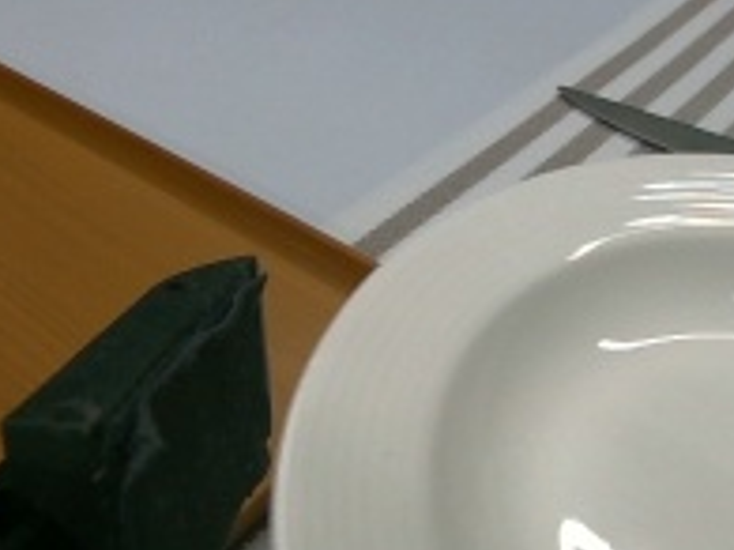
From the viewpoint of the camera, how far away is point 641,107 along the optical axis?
0.324m

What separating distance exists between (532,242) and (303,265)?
75 millimetres

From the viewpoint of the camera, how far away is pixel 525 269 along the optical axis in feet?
0.701

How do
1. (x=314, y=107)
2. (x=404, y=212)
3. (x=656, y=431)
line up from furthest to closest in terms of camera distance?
(x=314, y=107) > (x=404, y=212) > (x=656, y=431)

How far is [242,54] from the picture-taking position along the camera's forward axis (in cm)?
38.4

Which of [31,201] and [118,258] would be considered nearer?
[118,258]

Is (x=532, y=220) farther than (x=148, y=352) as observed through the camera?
Yes

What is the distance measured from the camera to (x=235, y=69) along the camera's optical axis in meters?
0.374

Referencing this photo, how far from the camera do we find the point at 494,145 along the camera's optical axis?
31.0cm

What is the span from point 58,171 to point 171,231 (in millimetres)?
60

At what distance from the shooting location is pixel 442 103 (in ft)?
1.108

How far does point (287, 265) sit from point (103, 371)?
0.616 ft

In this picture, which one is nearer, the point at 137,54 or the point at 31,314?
the point at 31,314

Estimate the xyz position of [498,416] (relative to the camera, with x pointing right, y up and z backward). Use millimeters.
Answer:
(32, -34, -195)

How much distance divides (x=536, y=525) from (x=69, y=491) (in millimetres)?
135

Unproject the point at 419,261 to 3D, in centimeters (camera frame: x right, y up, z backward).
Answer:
(1.4, 0.3, -21.2)

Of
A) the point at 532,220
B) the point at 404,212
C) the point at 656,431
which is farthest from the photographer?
the point at 404,212

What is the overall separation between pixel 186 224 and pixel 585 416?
0.486ft

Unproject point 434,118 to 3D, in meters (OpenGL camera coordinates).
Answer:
(0.028, 0.063, -0.330)

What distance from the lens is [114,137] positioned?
31.4 centimetres

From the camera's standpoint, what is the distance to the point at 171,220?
28.4 cm

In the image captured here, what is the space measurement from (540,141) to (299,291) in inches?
4.69

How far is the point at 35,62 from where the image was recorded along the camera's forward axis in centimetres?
39.2
